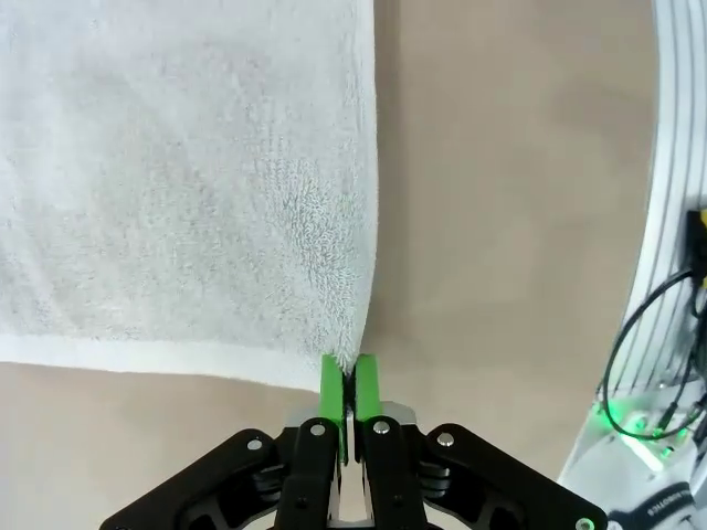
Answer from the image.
The image puts the spot at pixel (67, 506) at a depth of 21 centimeters.
Along the camera's viewing axis, the towel at (189, 188) is 14 centimeters out.
The spot at pixel (640, 113) sits 15 centimeters from the camera.
The estimated depth of the spot at pixel (102, 258) from the camera is 15 centimeters.
